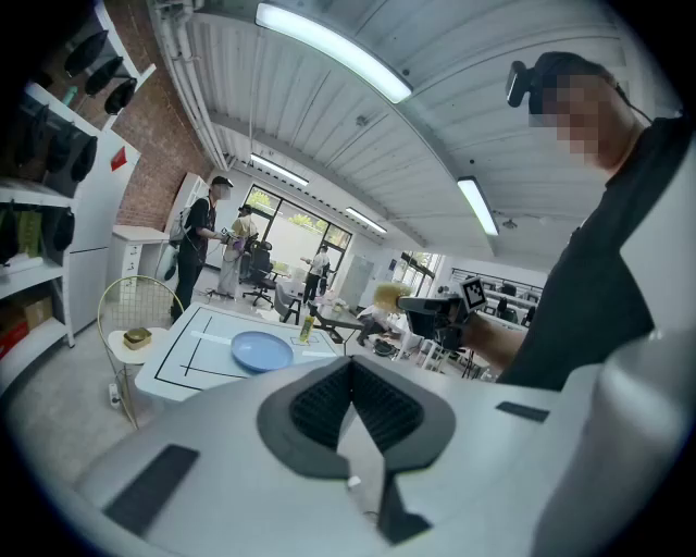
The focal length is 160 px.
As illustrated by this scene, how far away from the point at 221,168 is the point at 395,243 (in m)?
5.011

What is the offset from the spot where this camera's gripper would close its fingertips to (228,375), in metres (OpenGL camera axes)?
(-0.380, -0.254, -0.286)

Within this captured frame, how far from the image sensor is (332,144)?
79.79 inches

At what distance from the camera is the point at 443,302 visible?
0.301 meters

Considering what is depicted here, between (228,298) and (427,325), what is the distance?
125.73 inches

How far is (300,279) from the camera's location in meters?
4.804

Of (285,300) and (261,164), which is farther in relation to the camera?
(261,164)

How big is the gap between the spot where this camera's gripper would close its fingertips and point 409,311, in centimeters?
25.9

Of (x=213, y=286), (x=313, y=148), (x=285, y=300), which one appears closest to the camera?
(x=285, y=300)

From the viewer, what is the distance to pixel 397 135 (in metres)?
1.510

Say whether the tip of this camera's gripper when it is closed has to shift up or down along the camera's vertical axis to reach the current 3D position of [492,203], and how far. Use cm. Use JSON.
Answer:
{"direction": "up", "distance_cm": 110.2}

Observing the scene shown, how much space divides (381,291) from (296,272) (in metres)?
4.682

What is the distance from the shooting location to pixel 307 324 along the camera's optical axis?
0.817 metres

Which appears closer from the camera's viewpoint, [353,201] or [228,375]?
[228,375]

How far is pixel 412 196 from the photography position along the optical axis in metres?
2.610

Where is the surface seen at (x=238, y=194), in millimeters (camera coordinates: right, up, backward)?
(-2870, 2155, -3535)

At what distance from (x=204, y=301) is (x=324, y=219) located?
3.814 meters

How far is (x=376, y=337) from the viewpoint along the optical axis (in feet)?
11.924

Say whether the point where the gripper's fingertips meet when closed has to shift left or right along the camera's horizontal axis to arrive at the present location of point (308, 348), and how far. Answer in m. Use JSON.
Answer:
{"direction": "left", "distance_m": 0.215}

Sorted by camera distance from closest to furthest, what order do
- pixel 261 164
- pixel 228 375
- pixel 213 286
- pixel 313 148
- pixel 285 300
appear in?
1. pixel 228 375
2. pixel 285 300
3. pixel 313 148
4. pixel 213 286
5. pixel 261 164

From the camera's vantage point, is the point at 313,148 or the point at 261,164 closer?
the point at 313,148

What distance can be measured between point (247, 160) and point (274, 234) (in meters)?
2.087

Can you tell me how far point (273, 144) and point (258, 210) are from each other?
233.8 cm

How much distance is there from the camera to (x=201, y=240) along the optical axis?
1.225 metres

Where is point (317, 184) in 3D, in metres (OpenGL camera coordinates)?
(-0.767, 2.216, -3.586)

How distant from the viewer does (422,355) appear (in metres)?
3.041

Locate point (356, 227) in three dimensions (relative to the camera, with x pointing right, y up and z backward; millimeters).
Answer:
(220, 1533, -5001)
